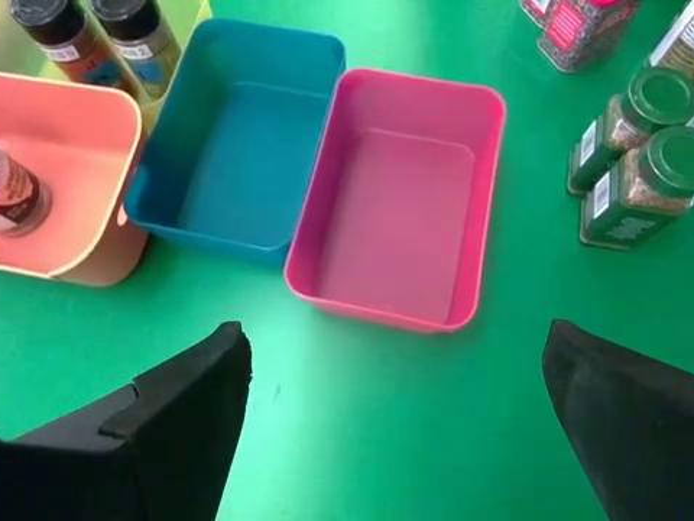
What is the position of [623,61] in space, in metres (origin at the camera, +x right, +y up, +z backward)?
(0.258, 0.185, -0.431)

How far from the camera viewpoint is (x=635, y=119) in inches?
11.69

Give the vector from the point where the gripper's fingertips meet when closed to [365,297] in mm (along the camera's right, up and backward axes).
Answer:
(3, -9, -257)

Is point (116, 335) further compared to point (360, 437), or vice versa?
point (116, 335)

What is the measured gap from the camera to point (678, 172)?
0.900ft

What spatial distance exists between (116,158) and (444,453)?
0.37 m

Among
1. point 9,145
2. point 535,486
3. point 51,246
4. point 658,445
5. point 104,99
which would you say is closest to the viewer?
point 658,445

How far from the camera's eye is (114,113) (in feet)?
1.21

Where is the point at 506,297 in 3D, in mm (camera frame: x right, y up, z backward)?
(125, -29, -365)

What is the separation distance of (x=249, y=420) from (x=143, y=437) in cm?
30.1

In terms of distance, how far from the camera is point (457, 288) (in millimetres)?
354

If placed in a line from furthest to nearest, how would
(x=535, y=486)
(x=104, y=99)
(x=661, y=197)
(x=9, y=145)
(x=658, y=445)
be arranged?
(x=9, y=145)
(x=104, y=99)
(x=535, y=486)
(x=661, y=197)
(x=658, y=445)

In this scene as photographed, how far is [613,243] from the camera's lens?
0.36 m

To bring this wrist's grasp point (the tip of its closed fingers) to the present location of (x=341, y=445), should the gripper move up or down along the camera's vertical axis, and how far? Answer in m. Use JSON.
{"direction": "down", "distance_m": 0.113}

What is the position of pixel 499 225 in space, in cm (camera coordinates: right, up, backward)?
(12.6, 2.9, -38.5)

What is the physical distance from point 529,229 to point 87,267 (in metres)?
0.34

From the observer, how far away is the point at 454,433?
334mm

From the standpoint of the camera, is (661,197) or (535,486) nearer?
(661,197)

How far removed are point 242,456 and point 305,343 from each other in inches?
3.64

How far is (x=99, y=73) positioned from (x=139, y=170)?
12.0 centimetres

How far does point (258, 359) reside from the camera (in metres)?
0.36

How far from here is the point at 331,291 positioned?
36.9cm

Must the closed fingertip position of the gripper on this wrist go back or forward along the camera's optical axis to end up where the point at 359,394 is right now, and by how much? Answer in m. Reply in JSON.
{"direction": "forward", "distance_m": 0.237}

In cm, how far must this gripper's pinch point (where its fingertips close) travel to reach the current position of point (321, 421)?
25.3

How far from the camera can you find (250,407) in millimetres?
347

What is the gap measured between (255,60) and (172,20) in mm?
80

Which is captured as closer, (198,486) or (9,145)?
(198,486)
